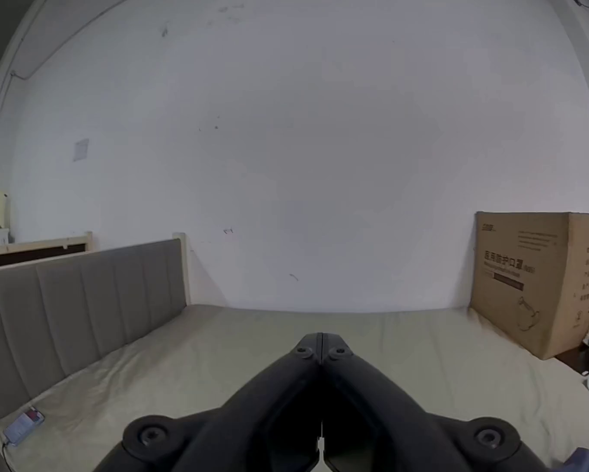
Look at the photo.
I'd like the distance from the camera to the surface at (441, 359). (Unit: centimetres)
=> That's 63.1 centimetres.
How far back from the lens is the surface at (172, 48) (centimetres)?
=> Close to 121.9 centimetres.
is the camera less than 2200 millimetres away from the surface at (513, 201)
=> Yes.
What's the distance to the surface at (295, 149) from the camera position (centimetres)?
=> 113.1 centimetres, roughly.
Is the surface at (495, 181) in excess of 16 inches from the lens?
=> Yes.
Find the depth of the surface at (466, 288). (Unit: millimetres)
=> The depth is 1038 millimetres.
